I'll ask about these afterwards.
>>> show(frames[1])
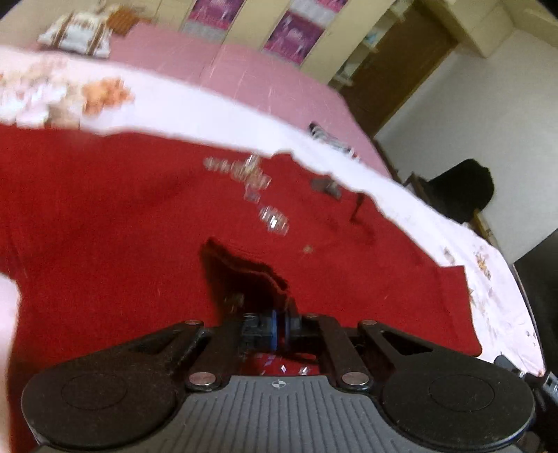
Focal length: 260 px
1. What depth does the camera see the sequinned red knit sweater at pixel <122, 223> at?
~14.8 centimetres.
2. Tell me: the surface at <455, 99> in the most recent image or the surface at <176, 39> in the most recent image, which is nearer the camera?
The surface at <176, 39> in the most recent image.
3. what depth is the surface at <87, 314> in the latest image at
~10.7 centimetres.
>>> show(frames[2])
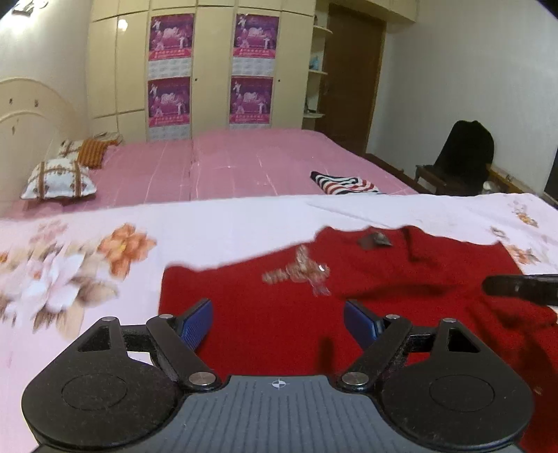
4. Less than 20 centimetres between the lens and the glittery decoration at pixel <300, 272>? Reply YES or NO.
NO.
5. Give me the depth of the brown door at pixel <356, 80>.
~263.5 centimetres.
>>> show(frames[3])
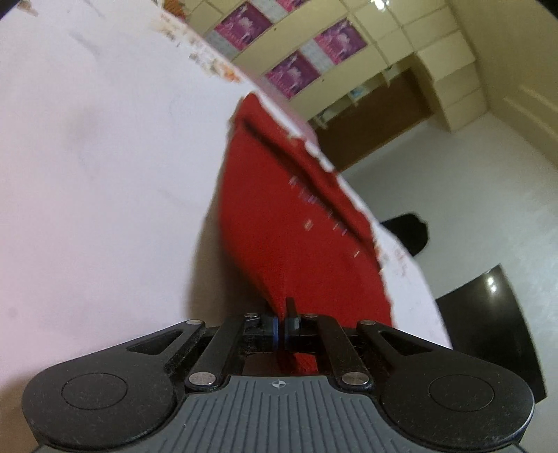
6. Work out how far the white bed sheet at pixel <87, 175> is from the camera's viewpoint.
~11.7 centimetres.
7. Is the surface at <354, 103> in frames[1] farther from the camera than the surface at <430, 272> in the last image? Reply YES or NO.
YES.
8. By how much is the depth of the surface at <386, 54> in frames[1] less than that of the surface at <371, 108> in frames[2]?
74.1 centimetres.
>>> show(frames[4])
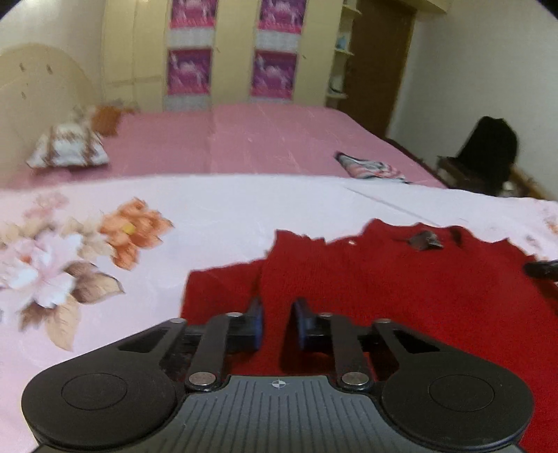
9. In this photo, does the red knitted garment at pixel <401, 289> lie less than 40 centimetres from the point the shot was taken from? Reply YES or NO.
YES.
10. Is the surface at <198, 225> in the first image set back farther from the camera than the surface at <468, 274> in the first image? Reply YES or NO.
NO.
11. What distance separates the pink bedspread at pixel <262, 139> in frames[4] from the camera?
~101.9 centimetres.
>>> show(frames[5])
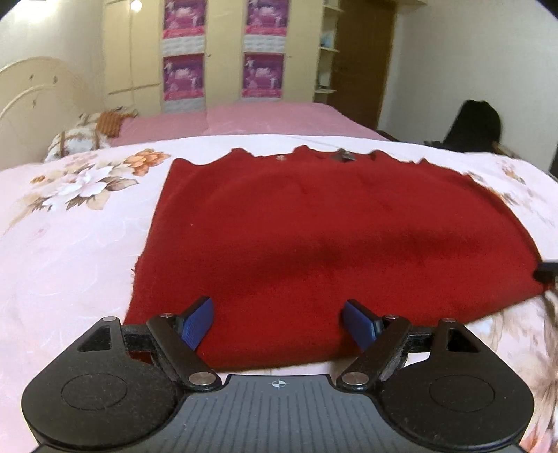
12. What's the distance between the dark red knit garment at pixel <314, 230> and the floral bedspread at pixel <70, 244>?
~22.3 centimetres.
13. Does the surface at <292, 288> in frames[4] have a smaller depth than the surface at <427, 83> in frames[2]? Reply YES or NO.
YES.
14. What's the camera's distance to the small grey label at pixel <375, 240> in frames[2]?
~28.8 centimetres.
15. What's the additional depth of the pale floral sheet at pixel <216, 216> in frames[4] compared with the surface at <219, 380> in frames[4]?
~17.6 centimetres.
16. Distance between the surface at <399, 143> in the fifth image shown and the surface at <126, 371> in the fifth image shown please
~56.9 centimetres.
